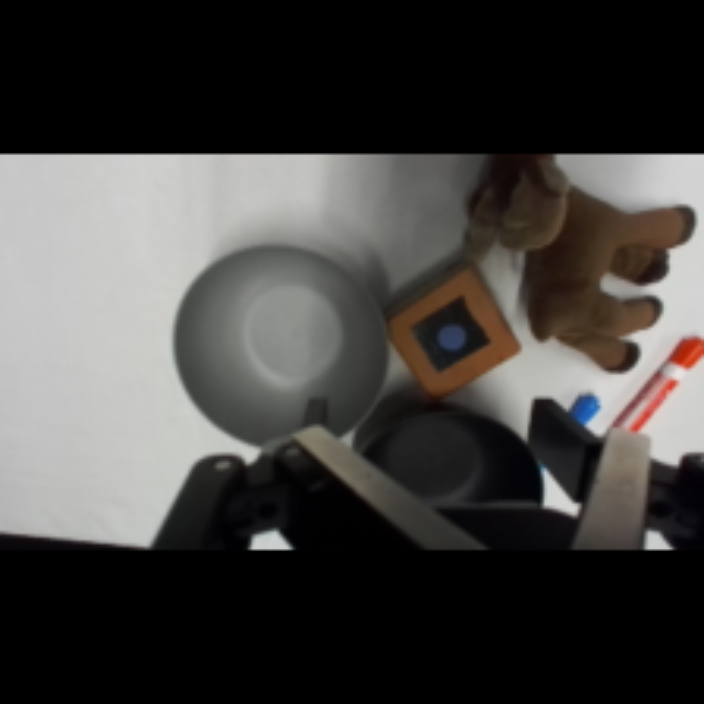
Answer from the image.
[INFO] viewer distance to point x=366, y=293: 299 millimeters
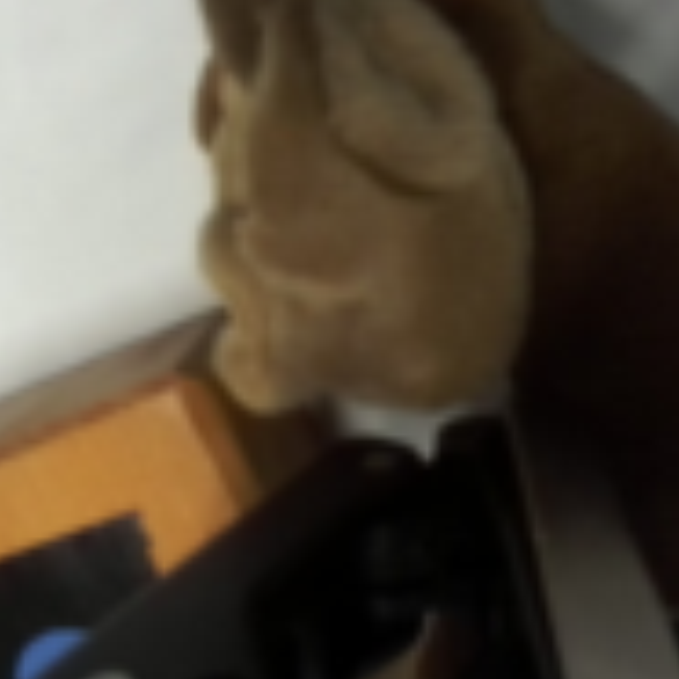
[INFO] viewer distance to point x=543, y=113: 113 millimeters
